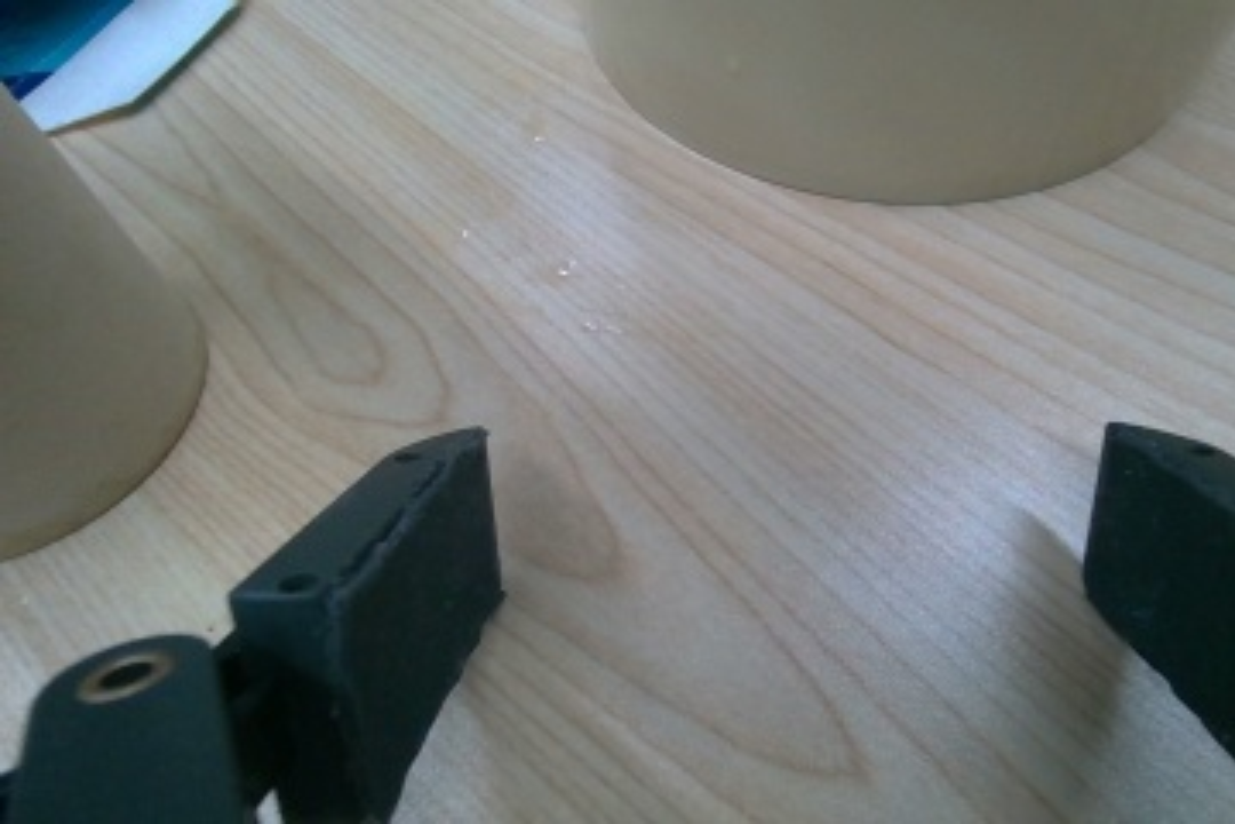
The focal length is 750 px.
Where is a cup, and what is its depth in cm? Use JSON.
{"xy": [897, 101], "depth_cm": 11.4}
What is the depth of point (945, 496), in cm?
10.7
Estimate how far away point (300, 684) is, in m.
0.06
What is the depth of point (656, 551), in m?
0.10
